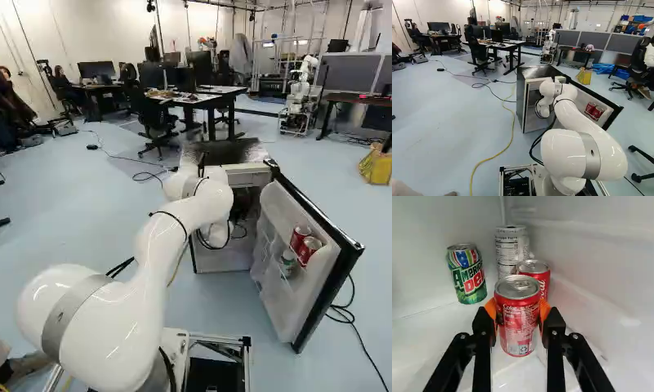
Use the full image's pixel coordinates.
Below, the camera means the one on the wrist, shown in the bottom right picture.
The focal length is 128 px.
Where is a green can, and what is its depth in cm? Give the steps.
Location: (467, 273)
Endpoints: (452, 277), (482, 269)
Span in the image = √((482 - 452)² + (277 - 269)²) = 31 px
Actual span ≈ 5.9 cm
Depth = focal length × actual span / span in the image = 128 × 5.9 / 31 = 24.4 cm
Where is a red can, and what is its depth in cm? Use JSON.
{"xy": [516, 327], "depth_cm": 13.5}
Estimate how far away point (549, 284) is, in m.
0.21
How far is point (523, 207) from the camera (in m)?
0.24
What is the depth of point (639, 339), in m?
0.13
